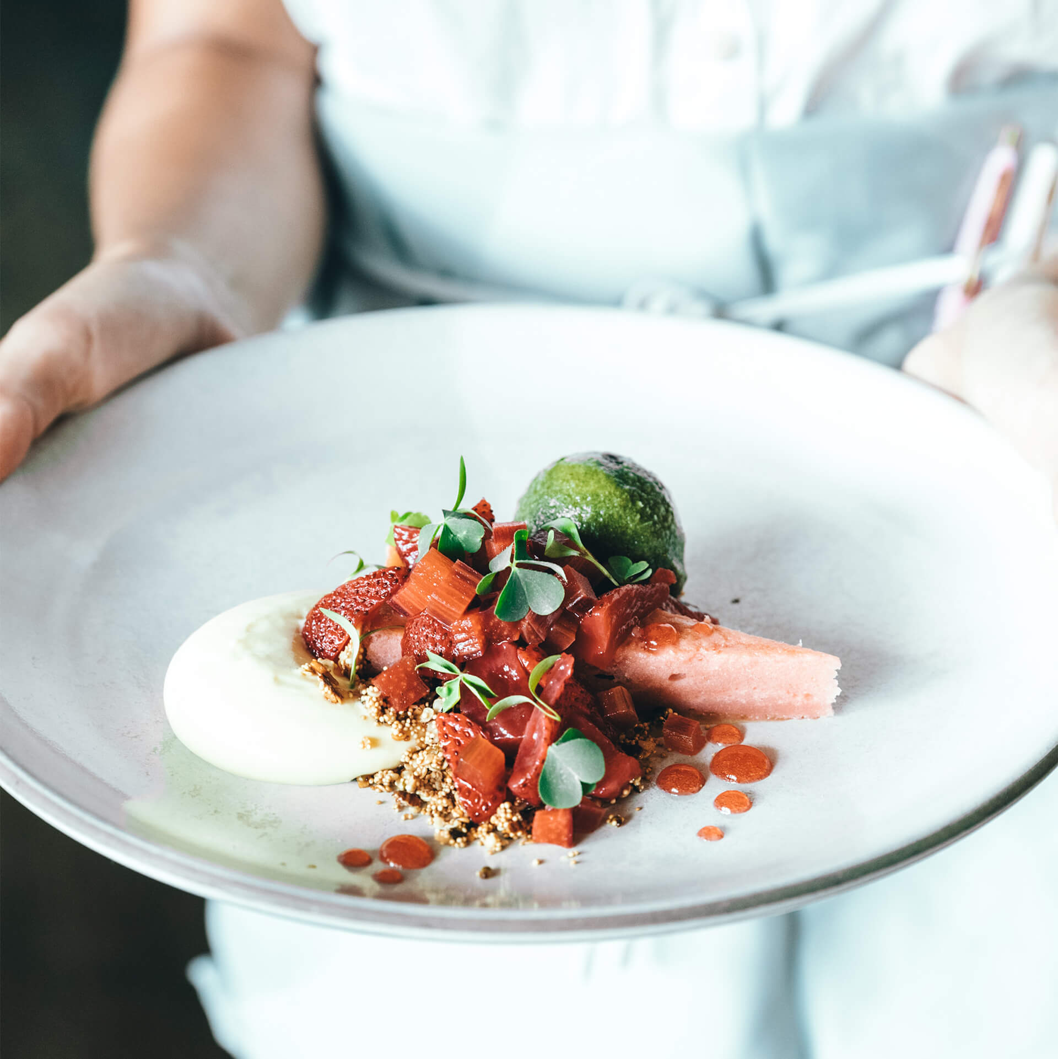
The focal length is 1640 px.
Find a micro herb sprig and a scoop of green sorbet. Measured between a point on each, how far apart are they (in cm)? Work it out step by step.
Micro herb sprig: pixel (454, 526), depth ~ 40.3 cm
Scoop of green sorbet: pixel (610, 509), depth ~ 42.5 cm
Difference in the image plane ~ 4.0 cm
Depth difference = 42.5 - 40.3 = 2.2 cm
Straight-line distance = sqrt(difference in the image plane**2 + depth difference**2) = sqrt(4.0**2 + 2.2**2) = 4.6 cm
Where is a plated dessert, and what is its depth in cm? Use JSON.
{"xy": [499, 665], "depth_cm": 39.5}
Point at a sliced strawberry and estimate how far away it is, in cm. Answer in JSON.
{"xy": [465, 786], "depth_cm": 37.7}
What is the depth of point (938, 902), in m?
0.479
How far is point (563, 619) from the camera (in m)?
0.398
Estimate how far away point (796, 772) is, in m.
0.387
